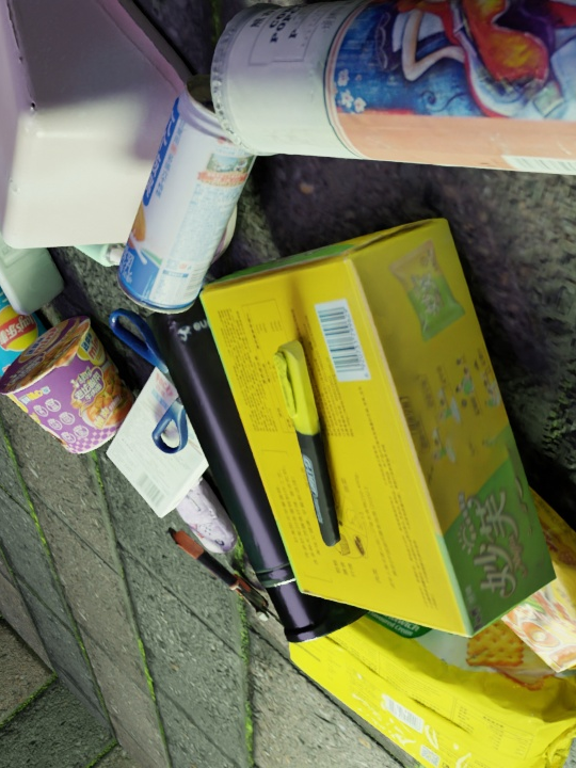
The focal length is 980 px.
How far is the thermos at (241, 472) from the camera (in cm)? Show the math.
Opposite edges: (156, 312), (328, 633)
Actual size parallel to the image plane ≈ 25.2 cm
Size in pixels = √((328 - 156)² + (633 - 312)²) = 364 px
Depth = focal length · actual size / size in pixels = 980 · 25.2 / 364 = 67.8 cm
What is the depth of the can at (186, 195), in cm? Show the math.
Opposite edges: (207, 80), (131, 299)
Actual size parallel to the image plane ≈ 13.5 cm
Size in pixels = √((207 - 131)² + (299 - 80)²) = 232 px
Depth = focal length · actual size / size in pixels = 980 · 13.5 / 232 = 57.0 cm
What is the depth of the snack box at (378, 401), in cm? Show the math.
Opposite edges: (344, 240), (465, 636)
Actual size parallel to the image plane ≈ 23.6 cm
Size in pixels = √((465 - 344)² + (636 - 240)²) = 414 px
Depth = focal length · actual size / size in pixels = 980 · 23.6 / 414 = 55.9 cm
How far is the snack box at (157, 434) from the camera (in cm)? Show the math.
Opposite edges: (154, 368), (163, 516)
Actual size parallel to the image plane ≈ 13.3 cm
Size in pixels = √((163 - 154)² + (516 - 368)²) = 148 px
Depth = focal length · actual size / size in pixels = 980 · 13.3 / 148 = 88.1 cm
